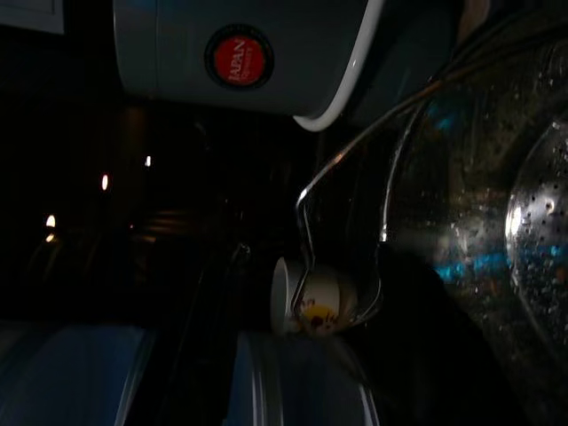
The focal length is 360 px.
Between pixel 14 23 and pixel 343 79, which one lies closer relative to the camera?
pixel 343 79

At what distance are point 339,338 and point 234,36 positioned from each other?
1.027ft

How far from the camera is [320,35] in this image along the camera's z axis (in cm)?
26.0

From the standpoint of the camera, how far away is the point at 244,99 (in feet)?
0.945

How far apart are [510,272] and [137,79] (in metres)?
0.288

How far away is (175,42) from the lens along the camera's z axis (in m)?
0.248

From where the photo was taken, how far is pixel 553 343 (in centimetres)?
19.9

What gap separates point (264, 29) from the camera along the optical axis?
0.828 ft

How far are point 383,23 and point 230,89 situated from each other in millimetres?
125

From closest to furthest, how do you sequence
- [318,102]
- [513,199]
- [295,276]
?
[513,199] < [318,102] < [295,276]

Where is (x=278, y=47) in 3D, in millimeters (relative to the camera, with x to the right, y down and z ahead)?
(-5, -116, 259)

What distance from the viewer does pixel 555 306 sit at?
0.658 ft

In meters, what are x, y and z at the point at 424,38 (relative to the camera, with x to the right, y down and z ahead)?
(0.109, -0.134, 0.283)

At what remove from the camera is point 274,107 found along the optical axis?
301mm

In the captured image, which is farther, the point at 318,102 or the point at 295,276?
the point at 295,276

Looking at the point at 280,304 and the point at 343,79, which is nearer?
the point at 343,79

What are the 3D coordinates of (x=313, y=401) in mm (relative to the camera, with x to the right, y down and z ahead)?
(25, 173, 324)

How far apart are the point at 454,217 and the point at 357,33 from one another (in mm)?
151

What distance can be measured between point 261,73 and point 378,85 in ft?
0.308

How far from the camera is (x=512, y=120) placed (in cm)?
22.2

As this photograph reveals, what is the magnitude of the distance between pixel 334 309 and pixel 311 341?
45 mm

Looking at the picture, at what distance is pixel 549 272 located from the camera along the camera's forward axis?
0.204 metres

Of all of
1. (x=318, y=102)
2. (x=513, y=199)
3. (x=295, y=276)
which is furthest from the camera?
(x=295, y=276)
